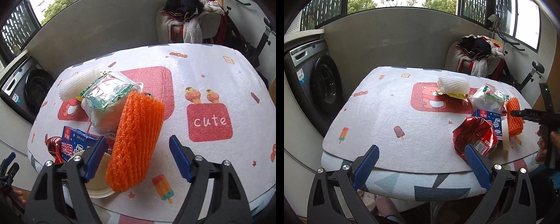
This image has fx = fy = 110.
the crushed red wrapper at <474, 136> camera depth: 210 mm
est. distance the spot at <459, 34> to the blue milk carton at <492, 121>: 1346 mm
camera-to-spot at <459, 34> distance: 1006 mm
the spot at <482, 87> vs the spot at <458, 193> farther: The spot at <482, 87>
